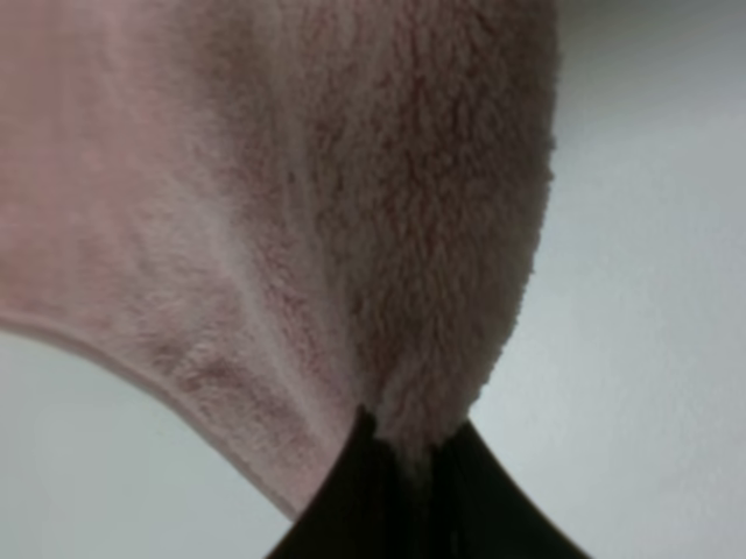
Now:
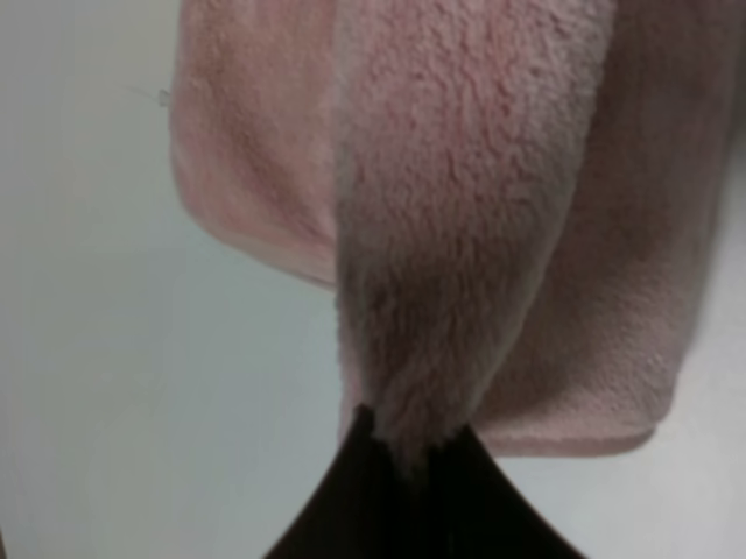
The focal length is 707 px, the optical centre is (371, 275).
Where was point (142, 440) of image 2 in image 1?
out of view
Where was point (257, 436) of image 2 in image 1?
out of view
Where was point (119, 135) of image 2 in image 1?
out of view
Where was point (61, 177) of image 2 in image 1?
out of view
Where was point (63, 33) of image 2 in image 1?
out of view
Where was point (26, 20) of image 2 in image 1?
out of view
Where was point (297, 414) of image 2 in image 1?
out of view
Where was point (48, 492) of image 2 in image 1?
out of view
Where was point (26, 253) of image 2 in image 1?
out of view
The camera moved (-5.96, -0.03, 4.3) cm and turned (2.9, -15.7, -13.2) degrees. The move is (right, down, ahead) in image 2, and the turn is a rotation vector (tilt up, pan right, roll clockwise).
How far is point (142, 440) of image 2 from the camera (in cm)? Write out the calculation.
In image 1: out of view, so can't triangulate
Estimated depth ≈ 33.2 cm
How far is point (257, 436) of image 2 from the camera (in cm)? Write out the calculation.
In image 1: out of view, so can't triangulate
Estimated depth ≈ 29.2 cm
